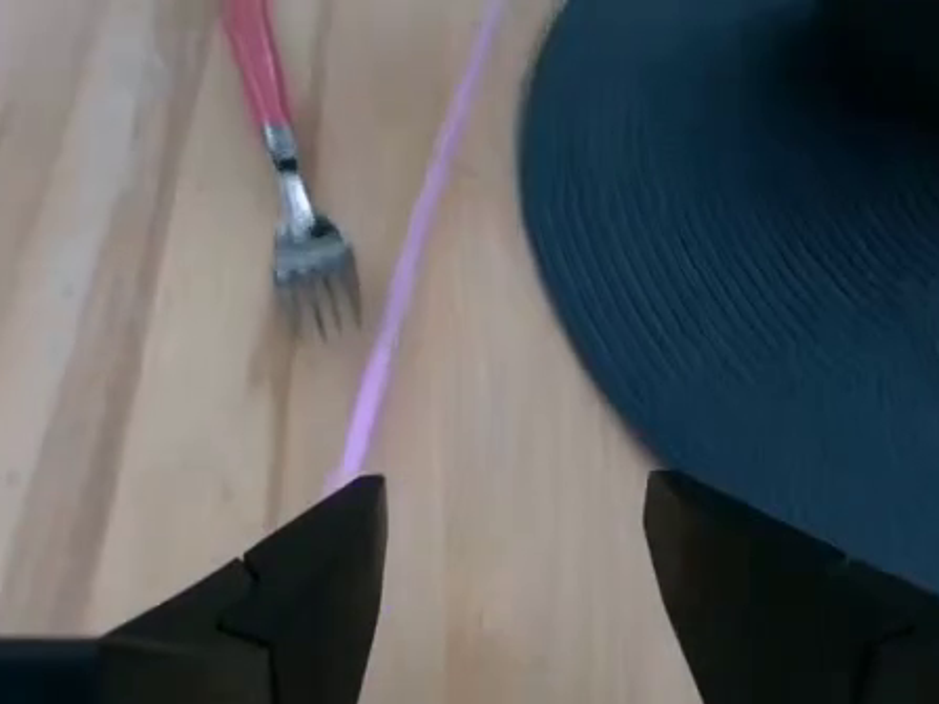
**The fork seen at x=311, y=251 — how much sideways and how much up or down to line up?
(A) right 55 mm, up 17 mm
(B) left 55 mm, up 17 mm**
(B) left 55 mm, up 17 mm

**lateral delta fingertips to the thin pink straw seen at x=377, y=370
(A) right 32 mm
(B) left 32 mm**
(B) left 32 mm

**how far forward must the claw go to be level with the fork seen at x=311, y=251
(A) 130 mm
(B) 46 mm
(C) 217 mm
(D) 77 mm**
(A) 130 mm

